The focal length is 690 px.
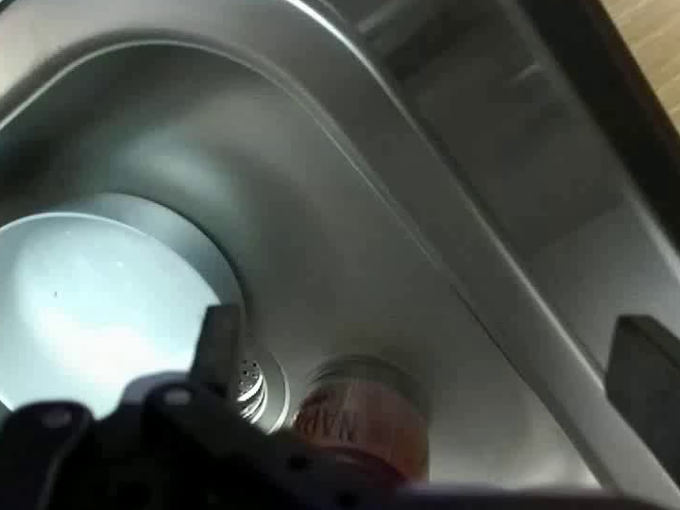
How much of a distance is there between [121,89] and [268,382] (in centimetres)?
22.4

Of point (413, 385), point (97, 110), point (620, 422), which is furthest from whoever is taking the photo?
point (413, 385)

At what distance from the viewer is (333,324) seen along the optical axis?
1.520ft

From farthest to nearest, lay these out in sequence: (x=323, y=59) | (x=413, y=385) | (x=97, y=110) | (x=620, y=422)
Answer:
(x=413, y=385) → (x=97, y=110) → (x=620, y=422) → (x=323, y=59)

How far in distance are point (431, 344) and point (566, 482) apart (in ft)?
0.45

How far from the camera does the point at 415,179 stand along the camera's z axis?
0.26 metres

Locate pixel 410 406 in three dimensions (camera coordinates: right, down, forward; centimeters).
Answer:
(4.5, 9.9, 45.6)

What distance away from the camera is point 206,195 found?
1.415 ft

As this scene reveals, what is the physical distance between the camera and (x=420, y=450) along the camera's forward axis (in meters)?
0.43

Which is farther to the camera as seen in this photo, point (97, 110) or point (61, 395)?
point (61, 395)

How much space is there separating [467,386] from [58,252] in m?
0.29

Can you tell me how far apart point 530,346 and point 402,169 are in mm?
90

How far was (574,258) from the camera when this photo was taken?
0.27 meters

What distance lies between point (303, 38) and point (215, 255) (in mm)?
221

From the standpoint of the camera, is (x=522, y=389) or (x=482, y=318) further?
(x=522, y=389)

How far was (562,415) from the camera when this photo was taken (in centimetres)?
29.6

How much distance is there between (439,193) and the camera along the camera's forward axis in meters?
0.26

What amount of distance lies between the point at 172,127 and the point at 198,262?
0.08 m

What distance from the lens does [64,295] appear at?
0.47m

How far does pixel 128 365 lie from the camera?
0.49 m

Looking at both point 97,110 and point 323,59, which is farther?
point 97,110

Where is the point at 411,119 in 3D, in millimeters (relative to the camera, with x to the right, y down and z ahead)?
(25, -48, 252)

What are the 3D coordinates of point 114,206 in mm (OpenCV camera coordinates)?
(-138, -30, 414)
